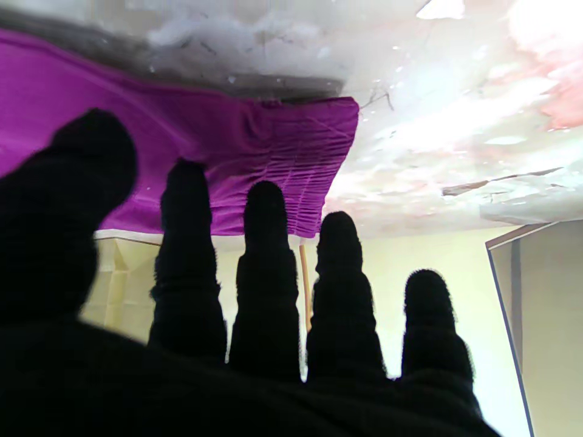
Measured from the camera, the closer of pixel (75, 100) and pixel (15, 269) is pixel (15, 269).
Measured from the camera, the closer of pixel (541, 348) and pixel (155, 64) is pixel (155, 64).
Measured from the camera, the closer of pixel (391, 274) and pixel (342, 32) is pixel (342, 32).
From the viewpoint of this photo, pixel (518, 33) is 12.6 cm away.
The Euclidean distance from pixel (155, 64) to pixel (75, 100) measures 3.5 cm.
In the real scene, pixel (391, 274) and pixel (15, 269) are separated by 53.4 cm, point to point.
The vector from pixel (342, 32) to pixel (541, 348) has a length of 48.3 cm.
